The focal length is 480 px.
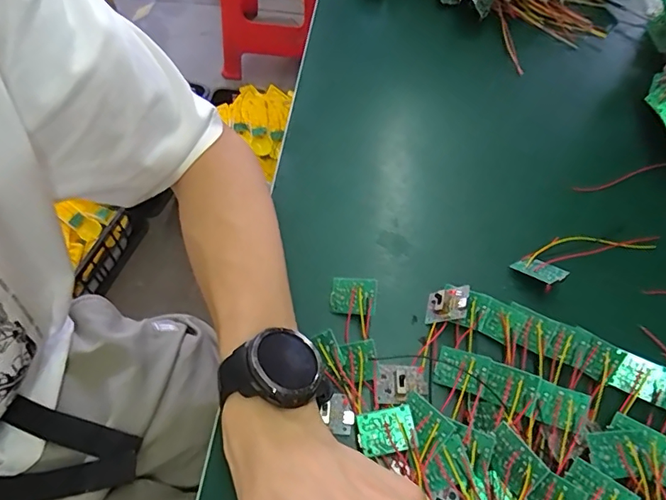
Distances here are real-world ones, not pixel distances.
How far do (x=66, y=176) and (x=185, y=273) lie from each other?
0.947m

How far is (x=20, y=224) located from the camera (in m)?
0.335

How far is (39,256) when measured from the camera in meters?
0.365

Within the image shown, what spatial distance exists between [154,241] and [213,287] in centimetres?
104.1

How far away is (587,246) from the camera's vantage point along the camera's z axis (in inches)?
15.41

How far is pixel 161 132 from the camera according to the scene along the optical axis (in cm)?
34.3

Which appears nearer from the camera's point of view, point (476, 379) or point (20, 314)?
point (476, 379)

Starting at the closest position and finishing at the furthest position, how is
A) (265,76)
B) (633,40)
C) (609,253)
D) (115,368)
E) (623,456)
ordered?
1. (623,456)
2. (609,253)
3. (115,368)
4. (633,40)
5. (265,76)

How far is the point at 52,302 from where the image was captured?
0.405 m

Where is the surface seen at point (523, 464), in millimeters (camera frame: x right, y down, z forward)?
(110, 123, 275)

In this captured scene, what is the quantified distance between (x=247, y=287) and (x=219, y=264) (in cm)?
2.8

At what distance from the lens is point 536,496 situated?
0.908ft

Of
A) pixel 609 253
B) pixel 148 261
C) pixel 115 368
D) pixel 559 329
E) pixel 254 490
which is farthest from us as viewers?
pixel 148 261

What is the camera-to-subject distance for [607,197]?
0.420 meters

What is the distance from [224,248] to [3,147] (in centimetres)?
14.5

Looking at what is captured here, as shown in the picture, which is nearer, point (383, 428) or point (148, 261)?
point (383, 428)

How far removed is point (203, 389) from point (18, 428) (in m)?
0.155

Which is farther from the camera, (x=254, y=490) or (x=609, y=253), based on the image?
(x=609, y=253)

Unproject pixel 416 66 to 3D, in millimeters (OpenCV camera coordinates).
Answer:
(97, -214, 555)

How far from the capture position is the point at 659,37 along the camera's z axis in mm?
514

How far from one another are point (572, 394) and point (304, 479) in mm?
185

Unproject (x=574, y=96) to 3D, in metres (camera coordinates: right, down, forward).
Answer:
(0.250, -0.159, 0.495)

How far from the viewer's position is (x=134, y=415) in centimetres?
42.7
